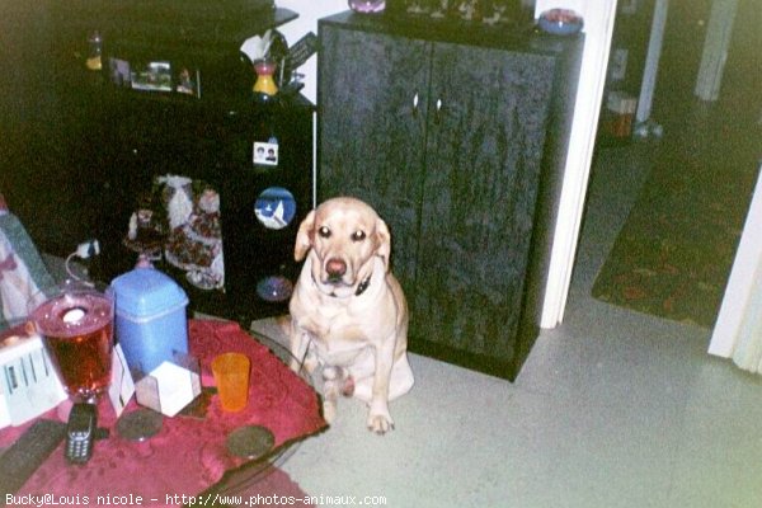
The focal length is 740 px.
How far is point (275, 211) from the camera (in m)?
3.315
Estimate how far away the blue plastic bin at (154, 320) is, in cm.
185.8
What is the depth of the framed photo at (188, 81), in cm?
313.9
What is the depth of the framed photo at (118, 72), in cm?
319.5
